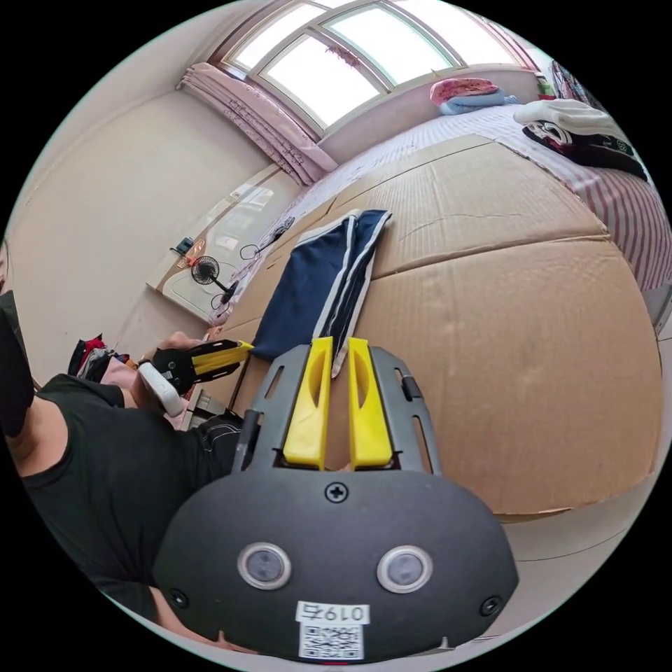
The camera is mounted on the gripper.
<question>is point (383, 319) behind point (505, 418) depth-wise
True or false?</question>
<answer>true</answer>
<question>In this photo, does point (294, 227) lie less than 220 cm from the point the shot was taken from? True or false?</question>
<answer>true</answer>
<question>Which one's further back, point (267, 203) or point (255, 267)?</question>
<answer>point (267, 203)</answer>
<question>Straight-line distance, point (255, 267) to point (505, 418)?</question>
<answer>roughly 178.8 cm</answer>
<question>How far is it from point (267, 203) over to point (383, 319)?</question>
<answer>roughly 303.7 cm</answer>
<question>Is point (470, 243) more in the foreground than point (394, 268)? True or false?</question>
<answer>true</answer>
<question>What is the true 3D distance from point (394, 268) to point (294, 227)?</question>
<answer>roughly 126.7 cm</answer>
